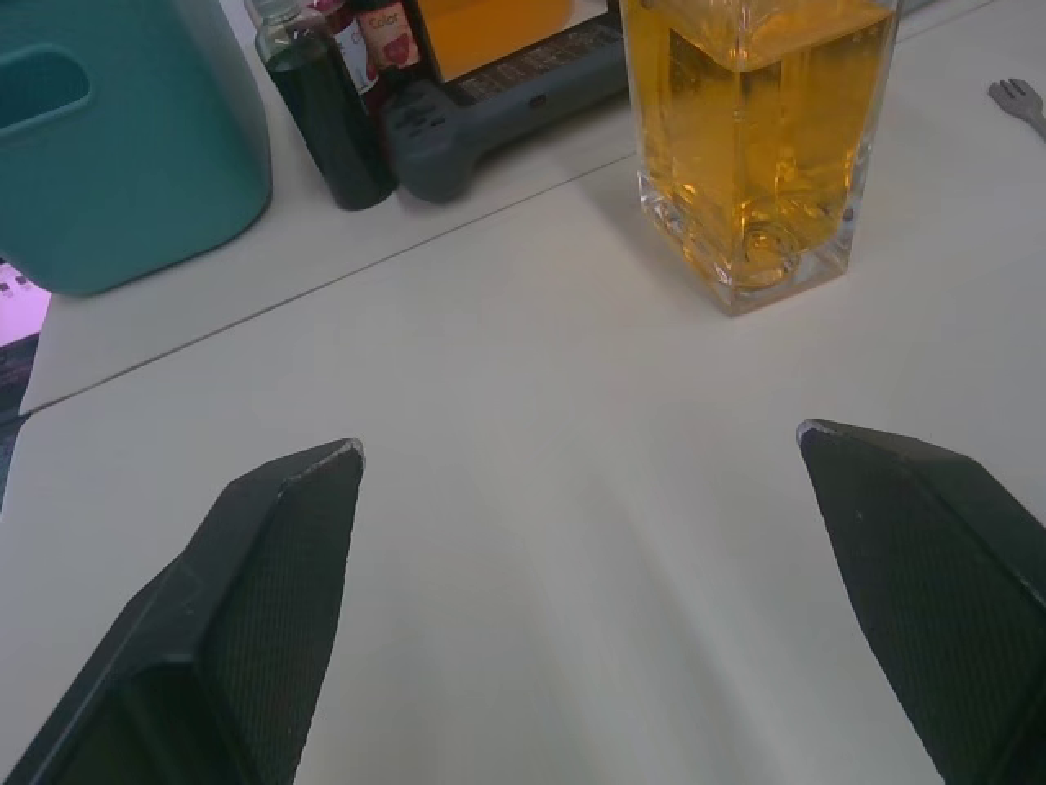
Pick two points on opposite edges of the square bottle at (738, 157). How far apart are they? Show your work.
Actual span ≈ 8.4 cm
Opposite edges: (643, 157), (868, 157)
Span in pixels = 868 - 643 = 225 px
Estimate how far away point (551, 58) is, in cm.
35.7
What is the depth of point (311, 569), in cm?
7.8
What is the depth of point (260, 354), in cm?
29.9
